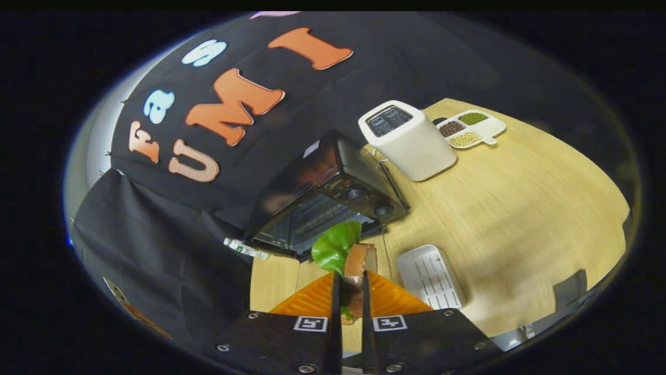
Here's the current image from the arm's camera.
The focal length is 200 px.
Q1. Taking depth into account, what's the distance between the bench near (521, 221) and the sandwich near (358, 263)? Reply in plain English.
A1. Measured point to point, the bench near (521, 221) and the sandwich near (358, 263) are 27.2 cm apart.

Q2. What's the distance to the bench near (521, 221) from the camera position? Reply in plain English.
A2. The range from the camera to the bench near (521, 221) is 19.3 cm.

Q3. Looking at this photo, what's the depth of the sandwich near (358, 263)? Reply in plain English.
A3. The sandwich near (358, 263) is at a depth of 14.3 cm.

